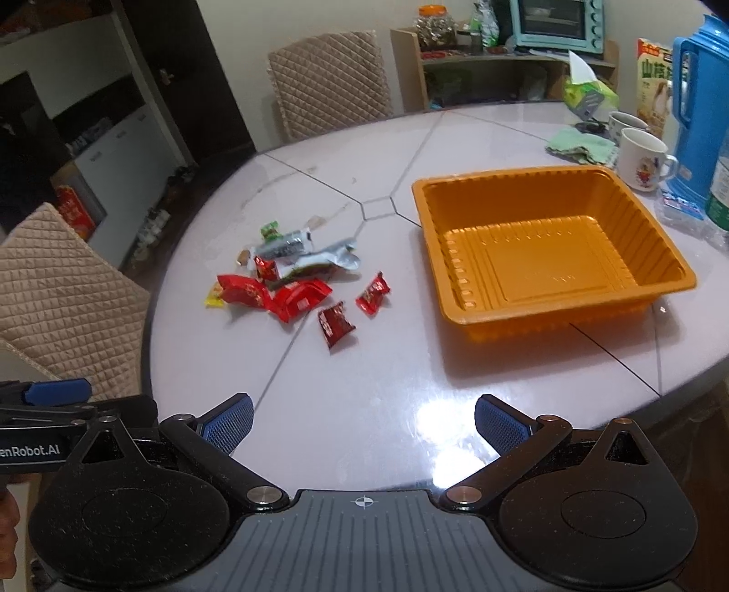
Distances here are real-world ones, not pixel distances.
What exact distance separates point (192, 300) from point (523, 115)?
2.504 feet

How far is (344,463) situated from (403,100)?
1.563m

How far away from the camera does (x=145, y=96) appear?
213.2 centimetres

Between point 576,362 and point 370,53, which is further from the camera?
point 370,53

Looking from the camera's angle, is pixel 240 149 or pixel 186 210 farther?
pixel 240 149

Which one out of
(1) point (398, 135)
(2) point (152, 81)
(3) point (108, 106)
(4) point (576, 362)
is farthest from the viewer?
(2) point (152, 81)

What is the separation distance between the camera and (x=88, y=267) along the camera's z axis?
762mm

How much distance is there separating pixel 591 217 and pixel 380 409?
371 millimetres

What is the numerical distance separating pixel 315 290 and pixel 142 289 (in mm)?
874

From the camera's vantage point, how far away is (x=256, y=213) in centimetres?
54.3

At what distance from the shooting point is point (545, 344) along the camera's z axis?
0.958 ft

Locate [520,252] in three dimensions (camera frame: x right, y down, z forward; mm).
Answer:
(182, -73, 364)

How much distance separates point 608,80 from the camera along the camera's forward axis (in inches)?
35.42

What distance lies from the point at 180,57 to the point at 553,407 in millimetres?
3431

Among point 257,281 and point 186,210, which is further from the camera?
point 186,210

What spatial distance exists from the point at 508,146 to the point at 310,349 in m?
0.503

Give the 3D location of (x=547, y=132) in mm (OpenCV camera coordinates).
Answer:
(375, -373, 549)

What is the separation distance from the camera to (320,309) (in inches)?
14.89

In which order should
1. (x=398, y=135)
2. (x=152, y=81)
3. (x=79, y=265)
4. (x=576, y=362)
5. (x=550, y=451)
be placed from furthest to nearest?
(x=152, y=81)
(x=79, y=265)
(x=398, y=135)
(x=576, y=362)
(x=550, y=451)

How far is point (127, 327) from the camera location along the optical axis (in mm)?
886

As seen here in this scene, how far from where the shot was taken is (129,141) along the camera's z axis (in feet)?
6.509

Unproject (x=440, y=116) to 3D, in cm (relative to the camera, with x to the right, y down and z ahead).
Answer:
(17.3, -44.5, 66.0)

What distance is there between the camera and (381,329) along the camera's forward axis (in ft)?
1.132
